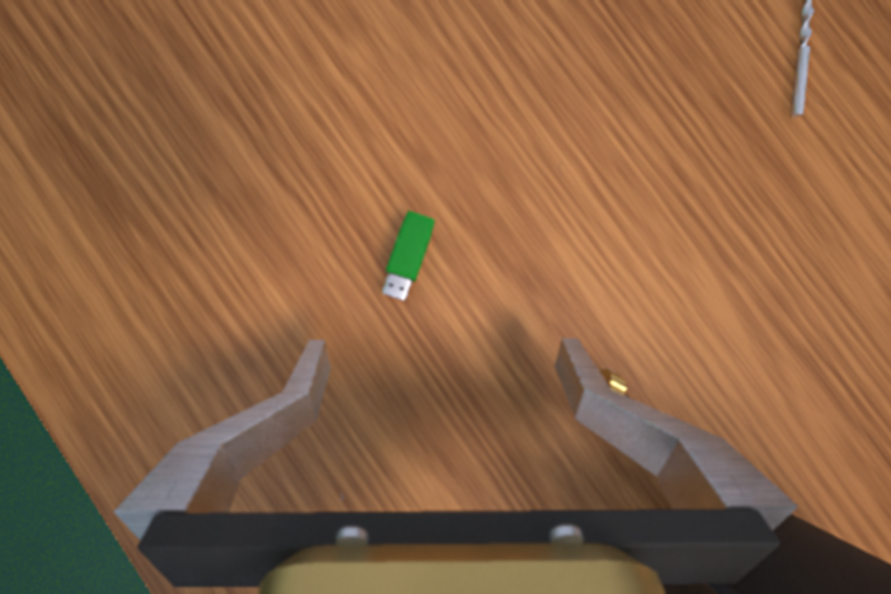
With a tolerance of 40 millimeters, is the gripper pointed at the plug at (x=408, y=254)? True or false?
true
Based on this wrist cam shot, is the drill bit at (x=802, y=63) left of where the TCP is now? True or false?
false
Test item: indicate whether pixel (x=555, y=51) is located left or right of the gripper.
right
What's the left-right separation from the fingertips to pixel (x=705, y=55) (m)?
0.095 right
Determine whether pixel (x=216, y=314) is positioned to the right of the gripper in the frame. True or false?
false
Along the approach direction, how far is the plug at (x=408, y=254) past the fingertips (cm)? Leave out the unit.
2.8
